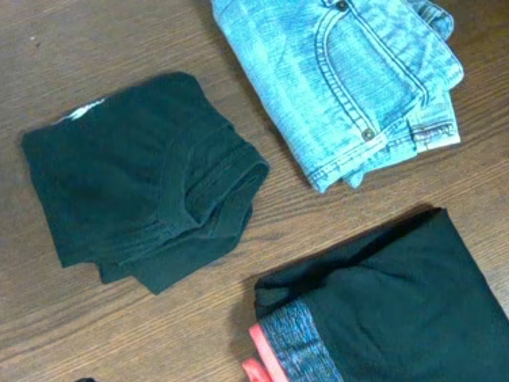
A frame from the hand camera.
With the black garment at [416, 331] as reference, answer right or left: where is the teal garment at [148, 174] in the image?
Left.
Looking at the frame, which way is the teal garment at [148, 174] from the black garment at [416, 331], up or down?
Up.
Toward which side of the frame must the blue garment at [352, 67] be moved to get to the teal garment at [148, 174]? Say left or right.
Left.
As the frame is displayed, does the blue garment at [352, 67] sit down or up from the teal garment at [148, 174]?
Up.
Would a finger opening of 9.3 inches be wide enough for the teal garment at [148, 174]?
Yes.
